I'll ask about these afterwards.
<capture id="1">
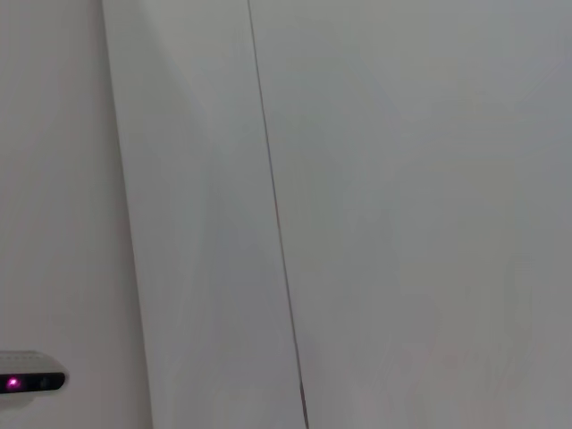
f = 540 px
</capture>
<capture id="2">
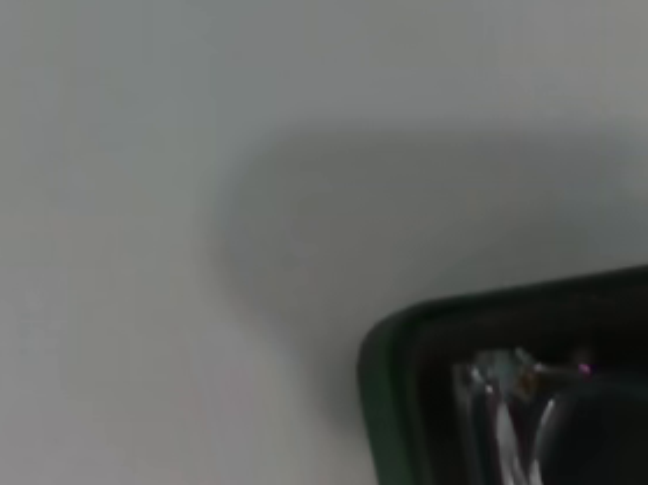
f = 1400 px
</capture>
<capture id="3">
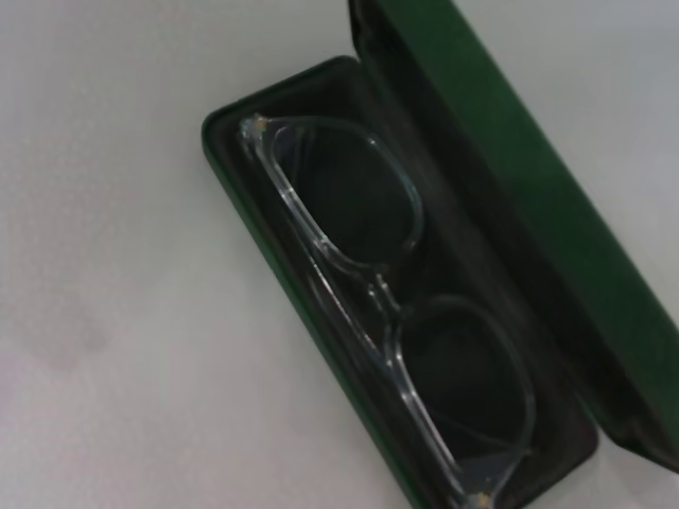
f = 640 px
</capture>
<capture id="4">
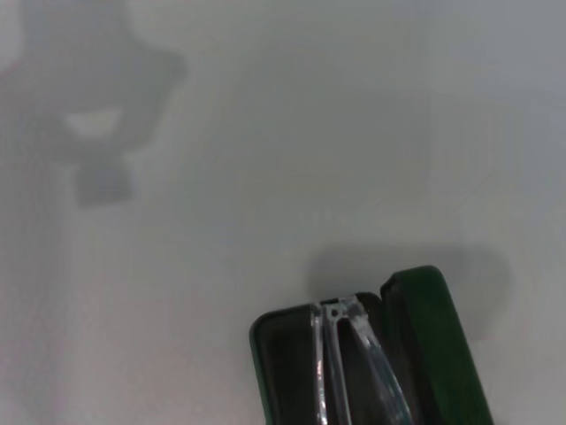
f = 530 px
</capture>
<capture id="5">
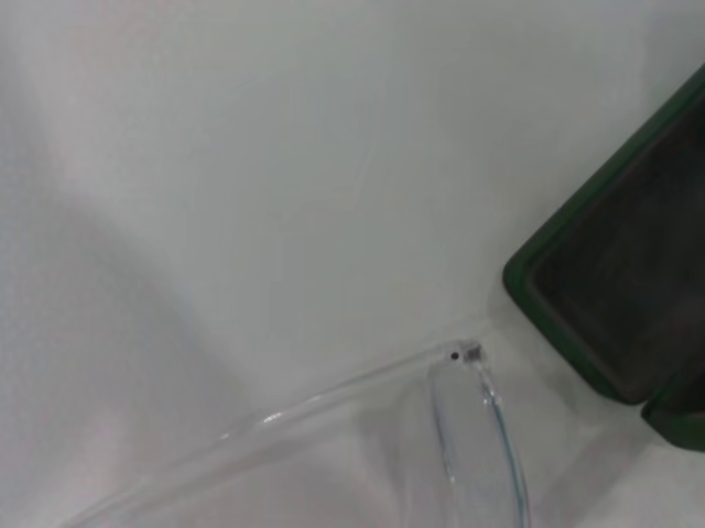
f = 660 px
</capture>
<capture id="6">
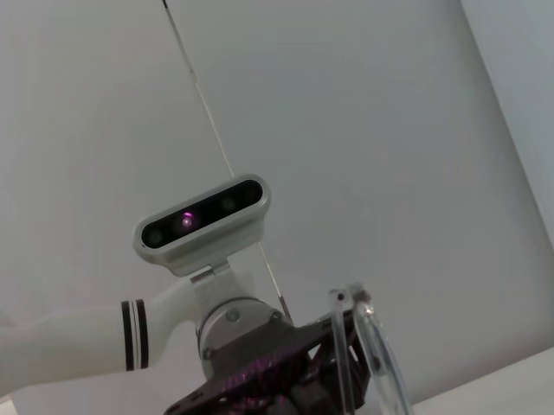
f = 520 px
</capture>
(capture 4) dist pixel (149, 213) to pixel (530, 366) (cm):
21.1
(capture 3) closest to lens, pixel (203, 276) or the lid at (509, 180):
lid at (509, 180)
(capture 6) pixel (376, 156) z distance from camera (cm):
74.8
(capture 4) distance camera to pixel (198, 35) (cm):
30.8
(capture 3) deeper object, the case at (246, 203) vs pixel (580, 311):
case at (246, 203)
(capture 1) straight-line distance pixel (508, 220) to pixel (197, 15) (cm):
47.0
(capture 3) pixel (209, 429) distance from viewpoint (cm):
20.4
